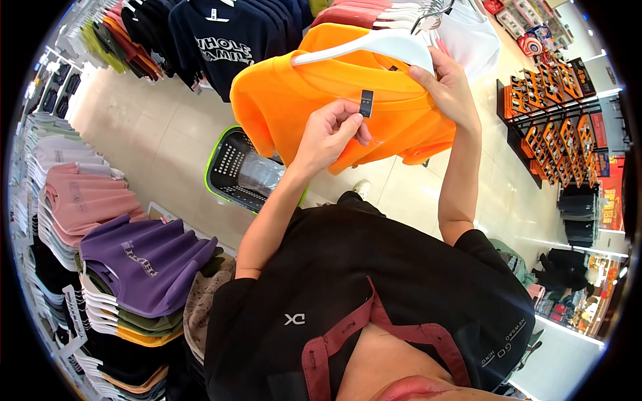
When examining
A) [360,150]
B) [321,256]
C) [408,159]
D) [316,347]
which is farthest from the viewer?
[360,150]

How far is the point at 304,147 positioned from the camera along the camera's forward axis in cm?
26.9

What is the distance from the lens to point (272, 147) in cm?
53.2

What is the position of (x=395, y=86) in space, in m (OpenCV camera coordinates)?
(0.093, -0.148, 0.234)

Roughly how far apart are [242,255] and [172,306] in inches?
14.94

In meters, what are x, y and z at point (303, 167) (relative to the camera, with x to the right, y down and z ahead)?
(-0.030, -0.041, 0.276)

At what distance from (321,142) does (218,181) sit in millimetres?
1000

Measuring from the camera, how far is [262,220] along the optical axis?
1.063ft

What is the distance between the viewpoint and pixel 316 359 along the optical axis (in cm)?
13.3

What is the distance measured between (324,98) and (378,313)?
0.964ft

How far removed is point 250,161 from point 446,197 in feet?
4.318

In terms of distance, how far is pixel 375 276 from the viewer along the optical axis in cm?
25.5

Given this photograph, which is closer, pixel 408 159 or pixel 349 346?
pixel 349 346

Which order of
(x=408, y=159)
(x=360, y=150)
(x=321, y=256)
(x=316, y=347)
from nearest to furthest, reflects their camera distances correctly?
(x=316, y=347) < (x=321, y=256) < (x=408, y=159) < (x=360, y=150)

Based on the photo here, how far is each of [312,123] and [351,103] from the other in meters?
0.059

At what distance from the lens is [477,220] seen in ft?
7.125

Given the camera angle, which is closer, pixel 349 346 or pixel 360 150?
pixel 349 346

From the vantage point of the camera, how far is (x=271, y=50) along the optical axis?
0.484 m

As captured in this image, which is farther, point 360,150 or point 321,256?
point 360,150

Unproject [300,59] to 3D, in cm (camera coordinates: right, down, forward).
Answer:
(-3.1, -16.9, 21.1)

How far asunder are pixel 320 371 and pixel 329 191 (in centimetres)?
143.9

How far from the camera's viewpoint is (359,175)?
1.584 m

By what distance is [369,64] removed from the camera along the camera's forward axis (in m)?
0.440
